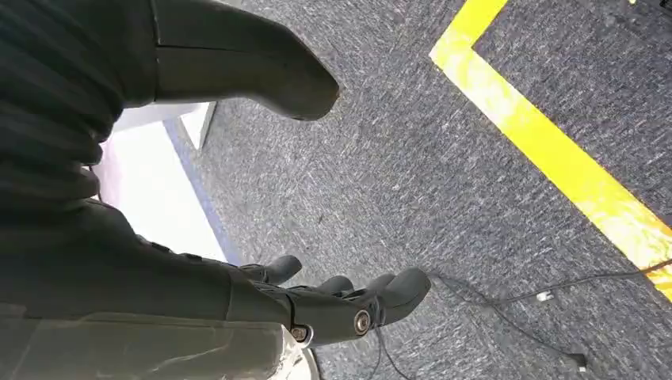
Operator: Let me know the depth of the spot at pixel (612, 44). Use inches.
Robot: 19in.
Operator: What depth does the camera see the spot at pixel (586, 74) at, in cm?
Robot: 52cm.
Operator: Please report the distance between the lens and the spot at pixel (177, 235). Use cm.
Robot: 177cm.
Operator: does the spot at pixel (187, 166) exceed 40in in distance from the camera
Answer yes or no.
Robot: Yes.
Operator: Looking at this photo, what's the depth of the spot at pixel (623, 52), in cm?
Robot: 48cm.
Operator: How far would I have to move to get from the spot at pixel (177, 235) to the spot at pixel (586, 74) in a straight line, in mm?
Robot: 1789mm.
